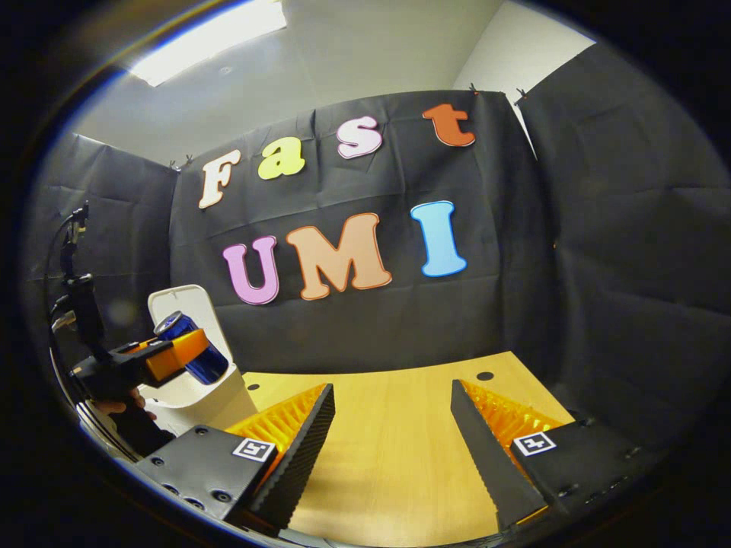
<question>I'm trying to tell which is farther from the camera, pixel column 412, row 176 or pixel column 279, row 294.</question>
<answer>pixel column 279, row 294</answer>
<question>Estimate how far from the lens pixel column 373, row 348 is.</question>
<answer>84.2 cm</answer>
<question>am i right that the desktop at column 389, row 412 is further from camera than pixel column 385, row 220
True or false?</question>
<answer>false</answer>
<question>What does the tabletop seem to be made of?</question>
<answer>The tabletop seems to be made of light wood or a wood-look laminate.</answer>
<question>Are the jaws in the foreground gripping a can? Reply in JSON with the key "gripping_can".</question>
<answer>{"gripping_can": false}</answer>
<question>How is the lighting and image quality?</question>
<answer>Indoor ceiling light, fisheye view with dark edges</answer>
